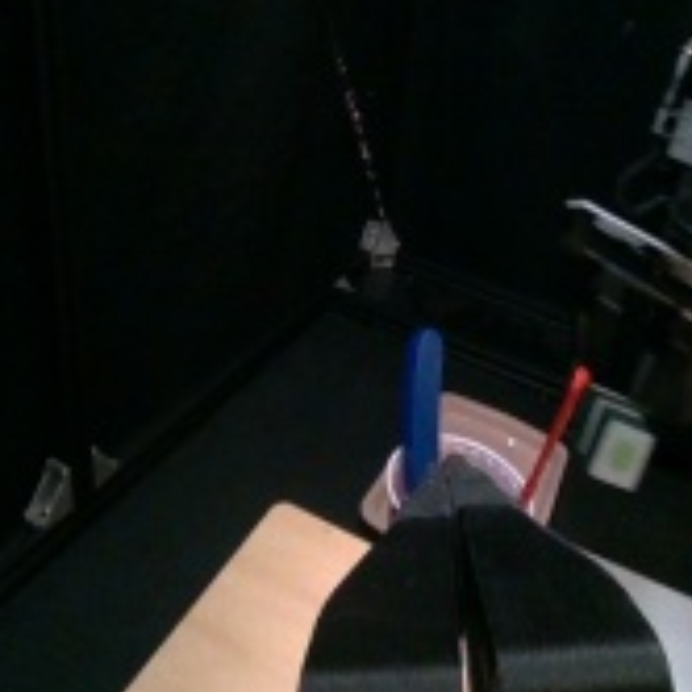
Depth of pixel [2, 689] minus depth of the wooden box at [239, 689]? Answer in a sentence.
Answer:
Pixel [2, 689] is 11.0 centimetres farther back.
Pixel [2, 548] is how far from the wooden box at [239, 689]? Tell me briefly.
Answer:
Looks like 24.8 centimetres.
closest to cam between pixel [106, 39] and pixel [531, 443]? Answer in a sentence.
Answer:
That would be pixel [106, 39].
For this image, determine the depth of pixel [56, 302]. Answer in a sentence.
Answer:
That's 42.8 centimetres.
